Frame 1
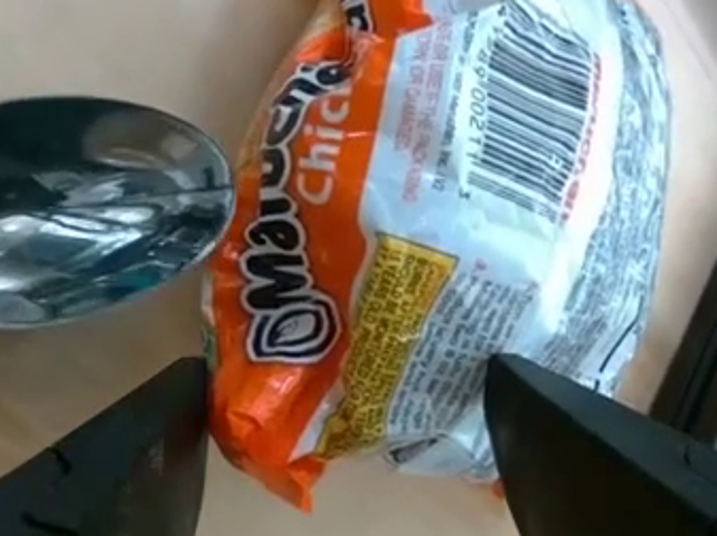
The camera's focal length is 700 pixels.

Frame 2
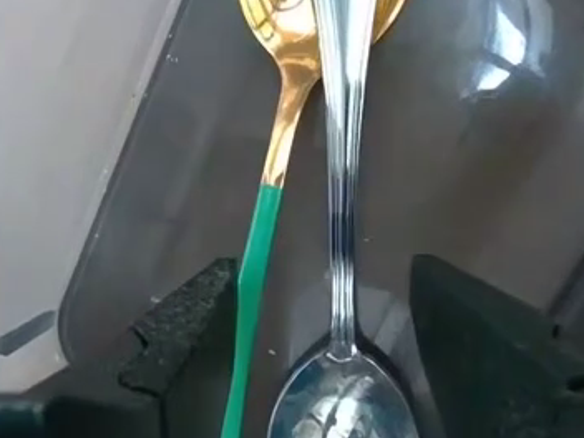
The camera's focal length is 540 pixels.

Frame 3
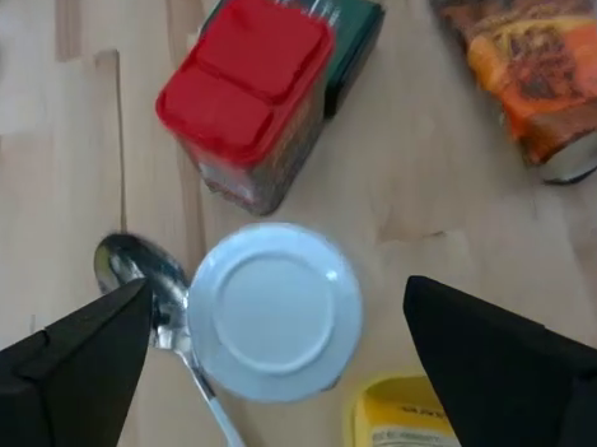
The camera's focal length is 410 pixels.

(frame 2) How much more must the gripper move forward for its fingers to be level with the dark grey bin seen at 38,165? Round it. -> About 5 centimeters, forward only.
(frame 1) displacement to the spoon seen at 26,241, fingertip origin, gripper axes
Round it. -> Move 5 centimeters left, 3 centimeters up and 0 centimeters back.
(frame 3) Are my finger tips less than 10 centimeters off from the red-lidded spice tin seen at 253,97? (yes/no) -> Yes.
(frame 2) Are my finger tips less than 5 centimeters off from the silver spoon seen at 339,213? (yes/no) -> Yes.
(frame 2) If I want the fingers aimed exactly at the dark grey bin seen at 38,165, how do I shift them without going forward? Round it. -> That's 8 centimeters left and 1 centimeter up.
